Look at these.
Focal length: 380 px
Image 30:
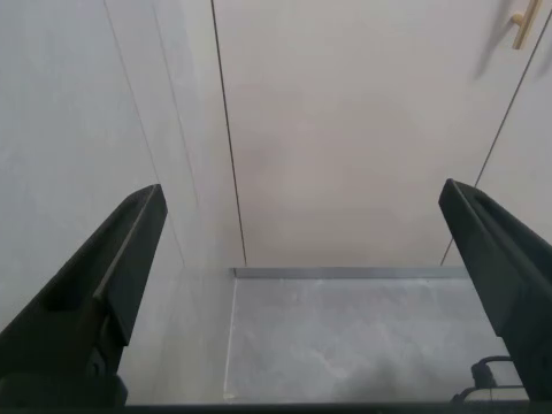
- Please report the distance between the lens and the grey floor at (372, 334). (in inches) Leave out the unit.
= 30.6
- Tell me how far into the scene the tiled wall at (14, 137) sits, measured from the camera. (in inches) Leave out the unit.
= 5.8
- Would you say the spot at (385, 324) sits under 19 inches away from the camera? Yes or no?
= No
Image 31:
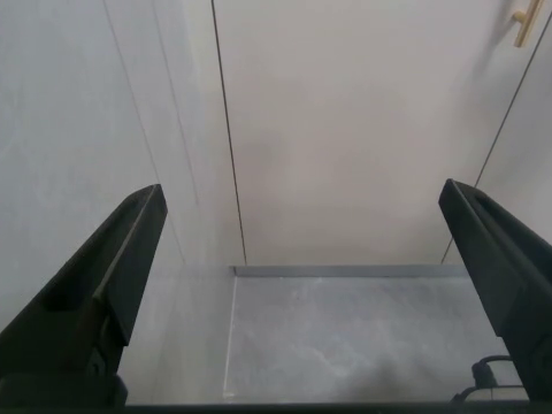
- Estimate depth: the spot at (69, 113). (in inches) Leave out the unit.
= 7.3
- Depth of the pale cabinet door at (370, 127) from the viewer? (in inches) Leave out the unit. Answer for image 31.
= 20.9
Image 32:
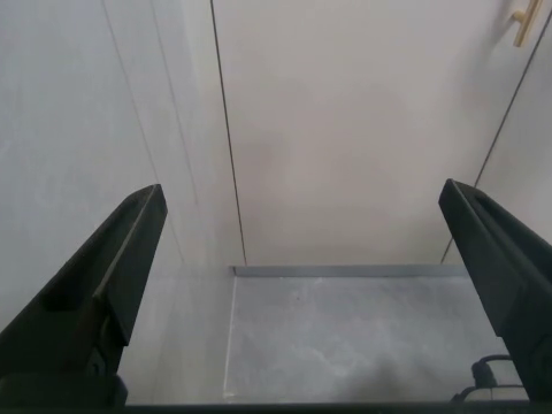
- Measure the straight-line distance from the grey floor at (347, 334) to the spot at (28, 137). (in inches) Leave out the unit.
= 28.8
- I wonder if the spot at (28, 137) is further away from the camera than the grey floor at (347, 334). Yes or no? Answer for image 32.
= No
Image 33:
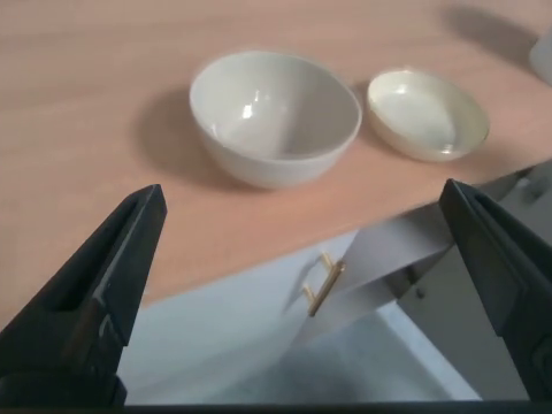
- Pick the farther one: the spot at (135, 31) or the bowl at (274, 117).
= spot at (135, 31)
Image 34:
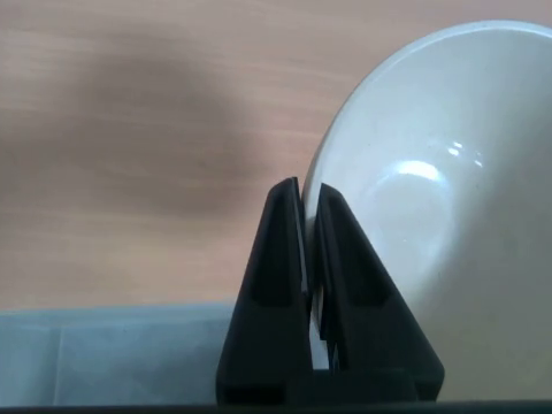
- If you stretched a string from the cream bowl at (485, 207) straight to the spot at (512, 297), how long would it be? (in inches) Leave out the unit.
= 1.6
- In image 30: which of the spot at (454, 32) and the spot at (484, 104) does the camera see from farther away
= spot at (484, 104)
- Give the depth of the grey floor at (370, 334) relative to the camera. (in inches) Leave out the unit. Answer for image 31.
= 30.6
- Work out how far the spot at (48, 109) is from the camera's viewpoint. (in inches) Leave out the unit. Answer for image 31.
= 6.7
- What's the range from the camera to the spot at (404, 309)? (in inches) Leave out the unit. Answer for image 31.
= 32.1
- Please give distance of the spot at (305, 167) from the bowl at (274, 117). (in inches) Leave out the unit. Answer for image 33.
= 4.7
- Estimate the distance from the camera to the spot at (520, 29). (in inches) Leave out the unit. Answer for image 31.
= 17.0
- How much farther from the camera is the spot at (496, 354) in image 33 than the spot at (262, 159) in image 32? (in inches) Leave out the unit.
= 9.3
